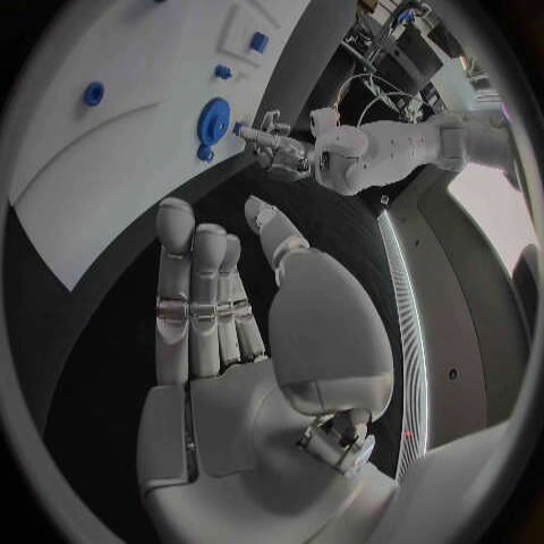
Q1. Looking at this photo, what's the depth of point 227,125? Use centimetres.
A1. 18.5 centimetres.

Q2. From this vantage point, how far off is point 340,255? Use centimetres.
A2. Looks like 121.9 centimetres.

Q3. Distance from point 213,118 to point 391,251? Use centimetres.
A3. ~250.8 centimetres

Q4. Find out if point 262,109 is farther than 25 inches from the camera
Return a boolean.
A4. false

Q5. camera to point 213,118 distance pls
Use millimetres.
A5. Somewhere near 157 millimetres.

